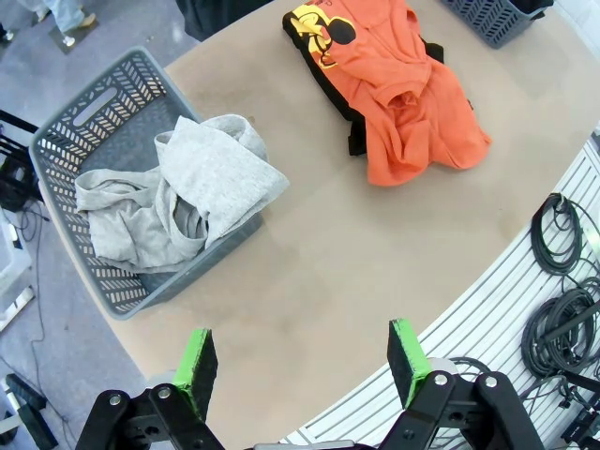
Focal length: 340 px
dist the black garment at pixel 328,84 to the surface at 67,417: 186.3cm.
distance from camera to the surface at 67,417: 122.9cm.
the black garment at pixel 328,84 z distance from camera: 48.9cm.
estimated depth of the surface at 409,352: 10.9cm.
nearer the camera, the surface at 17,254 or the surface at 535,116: The surface at 535,116.
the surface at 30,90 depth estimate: 149.6cm.
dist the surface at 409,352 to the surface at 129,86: 50.8cm.
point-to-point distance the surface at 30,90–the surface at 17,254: 104.8cm.
